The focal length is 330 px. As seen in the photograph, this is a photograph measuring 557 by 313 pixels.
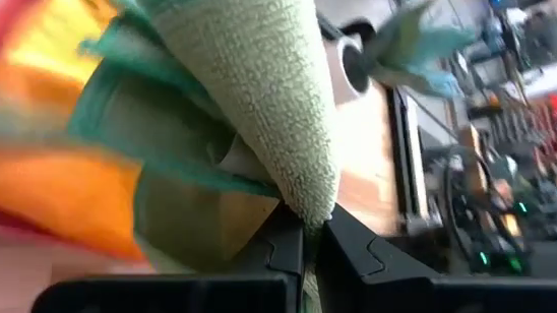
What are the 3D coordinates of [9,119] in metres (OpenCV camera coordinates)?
(-0.181, -0.025, 0.221)

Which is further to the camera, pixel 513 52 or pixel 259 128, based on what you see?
pixel 513 52

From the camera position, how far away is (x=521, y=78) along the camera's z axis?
13.152 ft

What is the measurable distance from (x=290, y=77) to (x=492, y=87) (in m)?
5.171

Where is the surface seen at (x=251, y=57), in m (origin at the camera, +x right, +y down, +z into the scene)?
(-0.006, -0.024, 0.078)

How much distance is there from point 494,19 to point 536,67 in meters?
0.776

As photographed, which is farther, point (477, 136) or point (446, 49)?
point (477, 136)

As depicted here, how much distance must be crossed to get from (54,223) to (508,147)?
4680 millimetres

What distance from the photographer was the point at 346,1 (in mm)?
3073

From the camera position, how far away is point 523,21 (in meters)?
3.829

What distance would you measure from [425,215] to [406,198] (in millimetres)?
114

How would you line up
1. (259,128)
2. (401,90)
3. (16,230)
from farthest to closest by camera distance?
1. (401,90)
2. (16,230)
3. (259,128)

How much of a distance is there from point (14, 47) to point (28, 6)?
0.047 m

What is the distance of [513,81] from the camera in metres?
4.082

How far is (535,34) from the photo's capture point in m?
3.797

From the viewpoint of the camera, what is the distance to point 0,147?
21.0 cm

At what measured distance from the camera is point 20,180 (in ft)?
0.658

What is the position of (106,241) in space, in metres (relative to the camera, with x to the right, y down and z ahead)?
(-0.125, 0.062, 0.239)

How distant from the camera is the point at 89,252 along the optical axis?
257 millimetres

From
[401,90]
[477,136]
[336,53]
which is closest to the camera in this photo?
[336,53]

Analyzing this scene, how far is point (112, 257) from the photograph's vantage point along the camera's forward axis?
0.866ft

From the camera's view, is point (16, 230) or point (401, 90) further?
point (401, 90)
